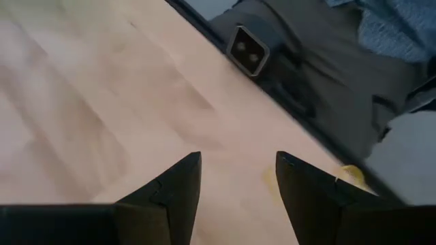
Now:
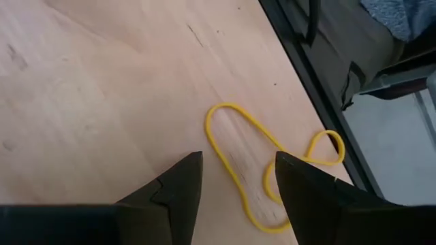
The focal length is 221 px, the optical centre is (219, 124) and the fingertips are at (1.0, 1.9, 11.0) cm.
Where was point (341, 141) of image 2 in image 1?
[359, 170]
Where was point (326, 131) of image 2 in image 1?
[344, 166]
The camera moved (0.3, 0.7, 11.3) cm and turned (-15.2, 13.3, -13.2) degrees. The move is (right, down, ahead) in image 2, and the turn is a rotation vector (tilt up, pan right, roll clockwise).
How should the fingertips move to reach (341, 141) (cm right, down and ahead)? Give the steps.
Same point in image 1: (359, 170)
Lens distortion: small
Without the rotation = (359, 170) rotated by (15.2, -13.3, 13.2) degrees = (287, 131)
Parallax in x = 287 - 341 = -54 px
Pixels from centre = 287 - 219 = 68 px
Depth = (focal length * move right - pixels from centre * move ahead) / parallax = (221 * 0.3 - 68 * 11.3) / (-54) = (66.3 - 768.4) / (-54) = -702.1 / (-54) = 13.0 cm
Right of the camera = (x - centre x) * depth / focal length = (341 - 219) * 13.0 / 221 = 7.2 cm
Down from the camera = (y - centre y) * depth / focal length = (141 - 124) * 13.0 / 221 = 1.0 cm
From the fingertips = (right, down, depth) - fingertips = (7.2, 1.0, 13.0) - (1.0, 1.9, 11.0) = (6.2, -0.9, 2.0) cm
Would closing now pinch that exact spot? no
